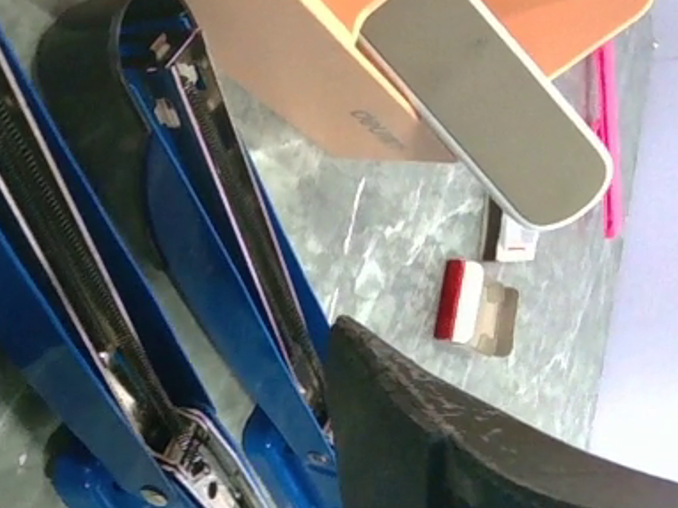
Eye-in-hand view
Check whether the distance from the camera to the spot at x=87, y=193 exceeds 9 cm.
Yes.
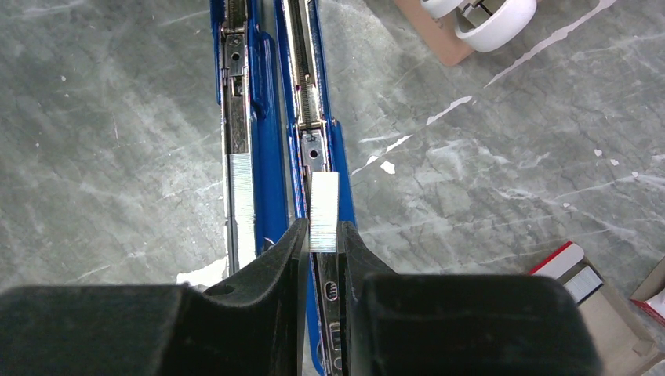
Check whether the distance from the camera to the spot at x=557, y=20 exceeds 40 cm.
No.
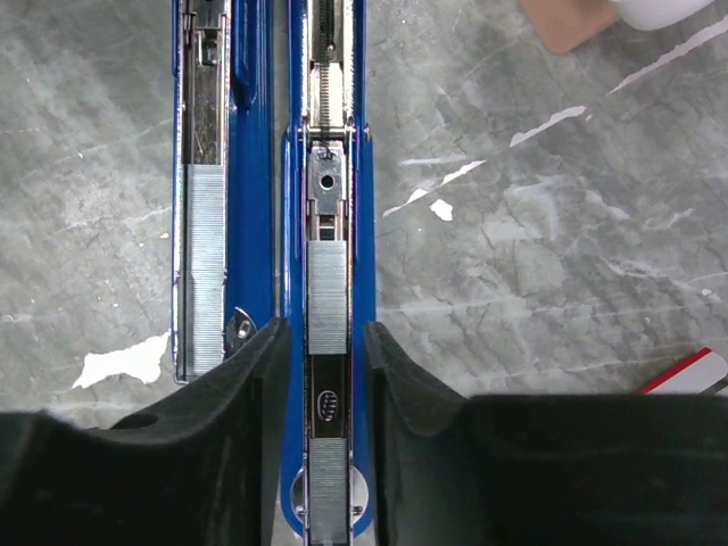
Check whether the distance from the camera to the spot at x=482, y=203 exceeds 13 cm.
Yes.
